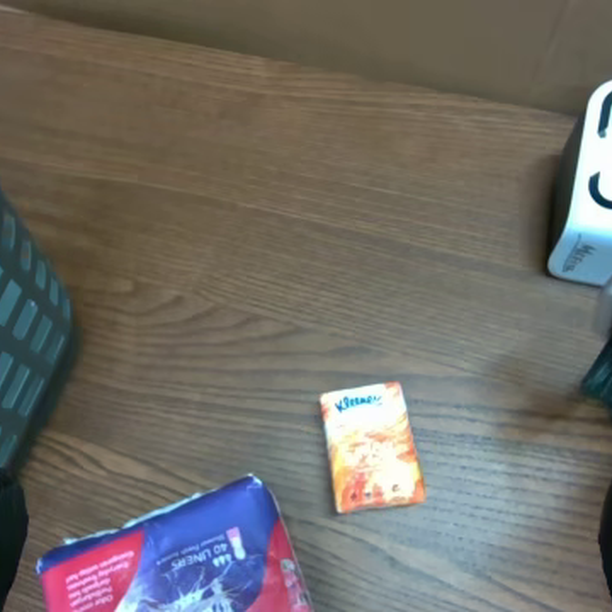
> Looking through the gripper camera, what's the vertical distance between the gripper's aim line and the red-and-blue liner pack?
17.7 centimetres down
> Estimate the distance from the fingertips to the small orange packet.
25.4 centimetres
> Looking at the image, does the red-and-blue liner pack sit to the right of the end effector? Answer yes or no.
No
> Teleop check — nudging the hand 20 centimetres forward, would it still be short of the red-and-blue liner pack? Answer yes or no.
No
